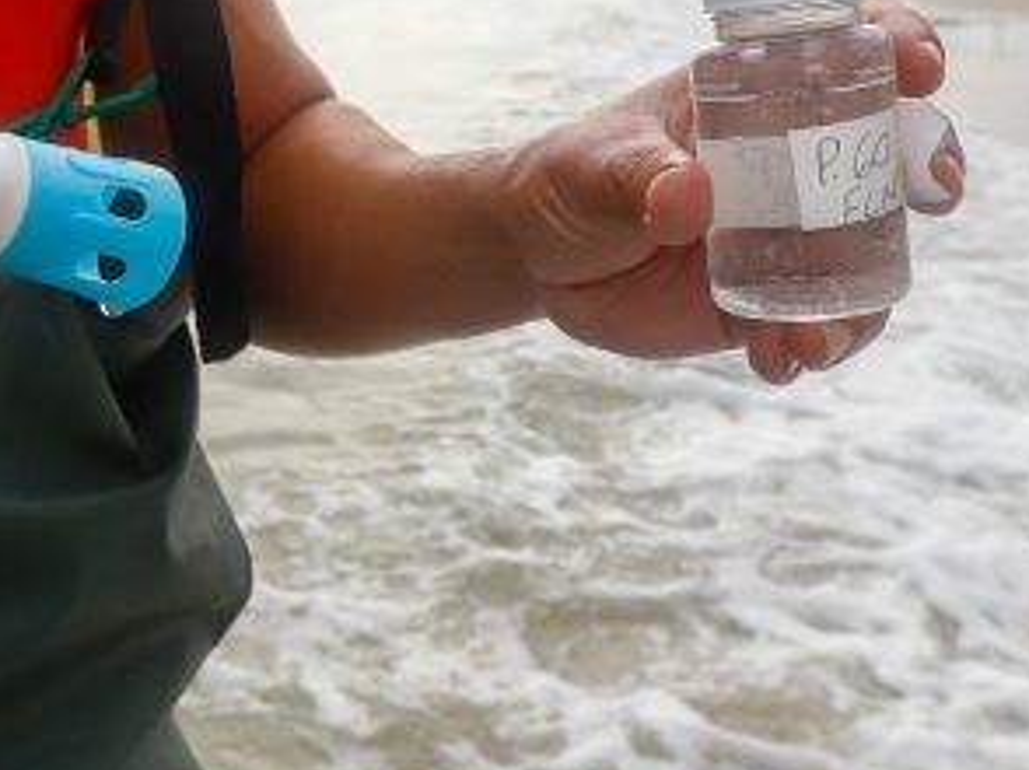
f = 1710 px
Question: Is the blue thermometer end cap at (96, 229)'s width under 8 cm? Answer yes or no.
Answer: Yes

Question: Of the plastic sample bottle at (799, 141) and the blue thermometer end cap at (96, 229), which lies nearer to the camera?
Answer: The blue thermometer end cap

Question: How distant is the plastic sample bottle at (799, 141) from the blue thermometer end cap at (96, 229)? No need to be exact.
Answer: Roughly 19 cm

